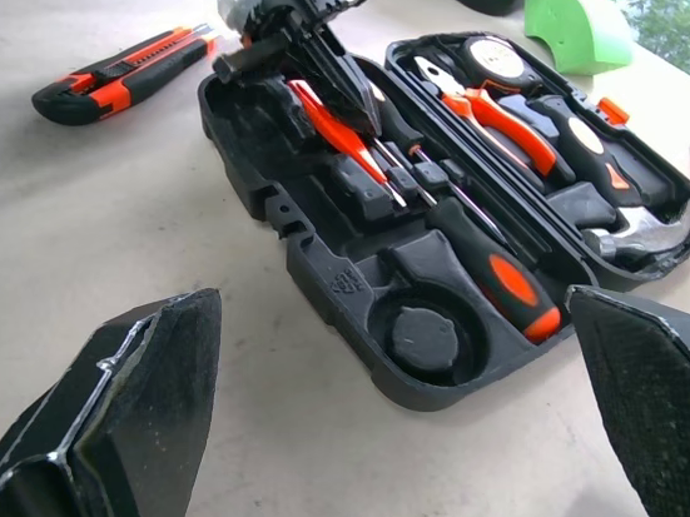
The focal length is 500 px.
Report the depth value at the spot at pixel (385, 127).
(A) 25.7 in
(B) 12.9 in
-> B
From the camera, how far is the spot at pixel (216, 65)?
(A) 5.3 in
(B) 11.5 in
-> B
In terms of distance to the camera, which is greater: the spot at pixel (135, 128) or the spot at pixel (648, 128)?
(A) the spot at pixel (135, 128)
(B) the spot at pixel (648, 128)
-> B
